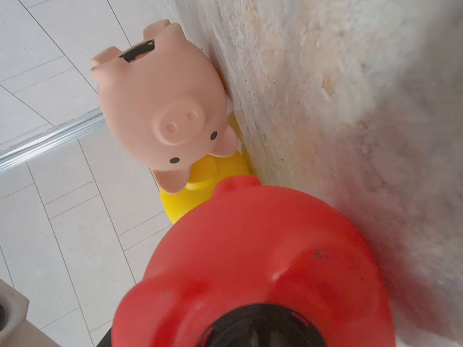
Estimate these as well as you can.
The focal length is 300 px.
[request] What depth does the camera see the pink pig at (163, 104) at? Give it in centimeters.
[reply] 22.0 cm
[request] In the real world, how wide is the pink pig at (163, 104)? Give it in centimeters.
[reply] 9.2 cm
